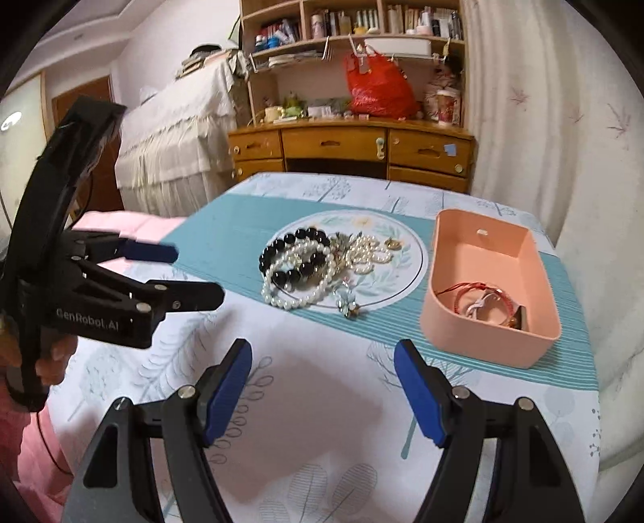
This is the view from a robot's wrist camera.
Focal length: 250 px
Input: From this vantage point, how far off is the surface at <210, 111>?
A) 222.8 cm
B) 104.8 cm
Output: B
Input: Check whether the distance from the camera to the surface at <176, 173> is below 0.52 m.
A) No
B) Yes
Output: A
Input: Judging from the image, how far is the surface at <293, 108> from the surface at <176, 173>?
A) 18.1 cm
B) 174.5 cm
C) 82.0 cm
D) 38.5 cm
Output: C
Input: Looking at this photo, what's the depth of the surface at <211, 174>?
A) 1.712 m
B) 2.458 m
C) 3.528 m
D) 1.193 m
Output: D
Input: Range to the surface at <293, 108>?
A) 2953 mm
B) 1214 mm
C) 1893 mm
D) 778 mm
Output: B
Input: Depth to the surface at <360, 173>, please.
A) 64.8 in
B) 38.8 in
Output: B
